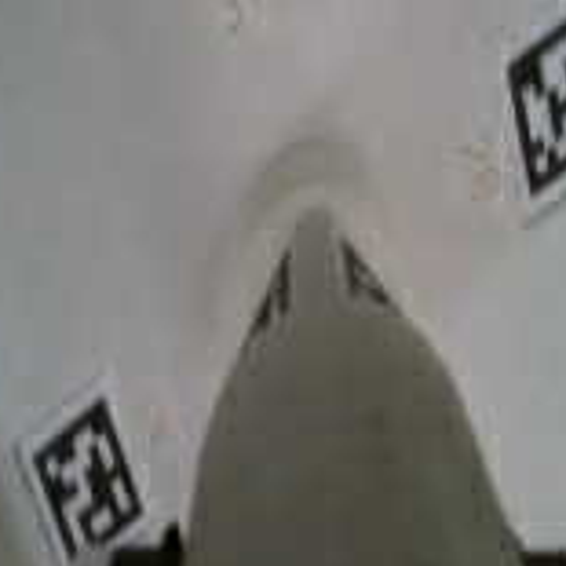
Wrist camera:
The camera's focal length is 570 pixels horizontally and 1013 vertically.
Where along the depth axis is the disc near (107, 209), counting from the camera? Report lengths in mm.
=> 136
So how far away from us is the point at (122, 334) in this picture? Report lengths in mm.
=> 141
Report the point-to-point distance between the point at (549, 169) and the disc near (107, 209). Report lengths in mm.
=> 104
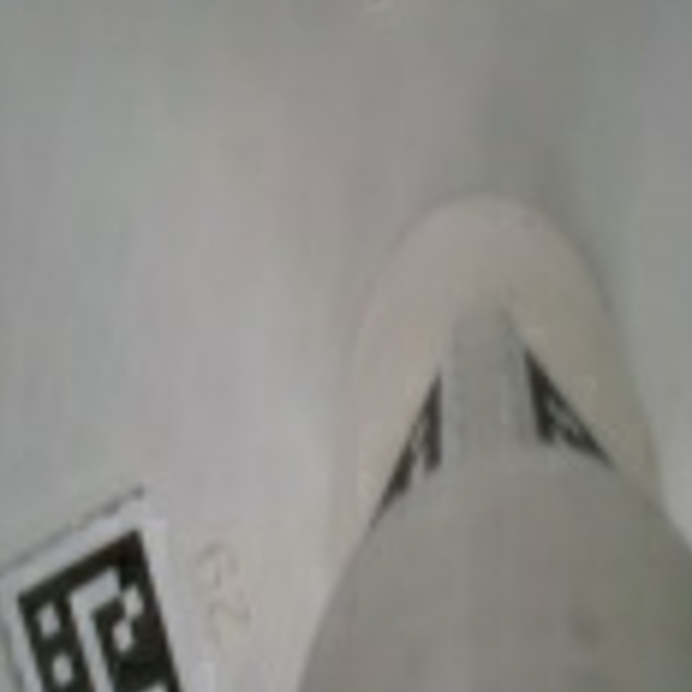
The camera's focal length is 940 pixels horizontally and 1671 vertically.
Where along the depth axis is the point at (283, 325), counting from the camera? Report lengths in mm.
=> 141
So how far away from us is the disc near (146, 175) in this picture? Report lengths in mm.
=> 139
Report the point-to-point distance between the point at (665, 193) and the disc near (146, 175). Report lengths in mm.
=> 74
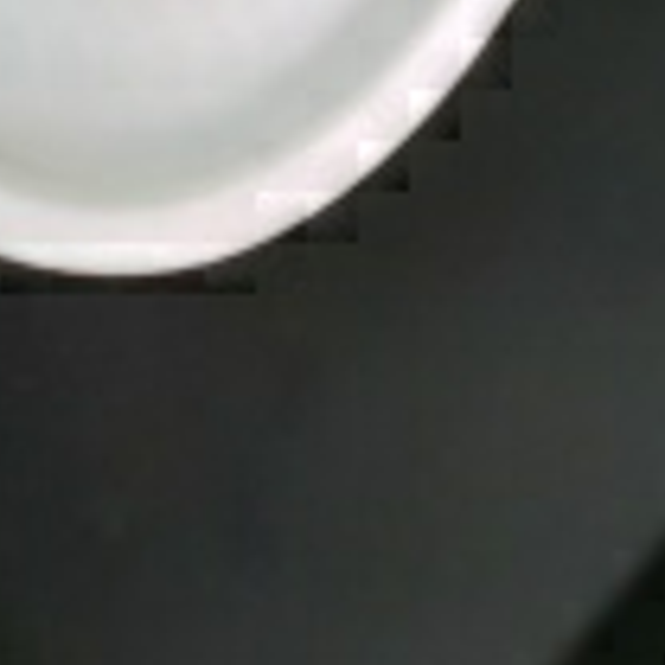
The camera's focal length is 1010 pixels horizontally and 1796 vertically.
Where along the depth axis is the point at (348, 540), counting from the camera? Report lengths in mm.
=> 196
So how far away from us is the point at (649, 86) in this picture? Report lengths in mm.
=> 186
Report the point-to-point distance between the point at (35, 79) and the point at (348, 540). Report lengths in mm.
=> 75
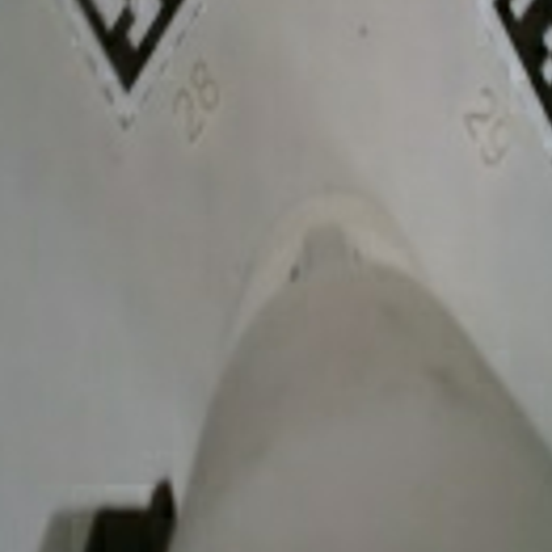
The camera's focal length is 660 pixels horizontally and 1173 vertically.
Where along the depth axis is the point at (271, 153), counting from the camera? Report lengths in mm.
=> 136
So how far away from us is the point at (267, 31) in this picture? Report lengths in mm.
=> 134
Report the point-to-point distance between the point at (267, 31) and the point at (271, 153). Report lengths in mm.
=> 14
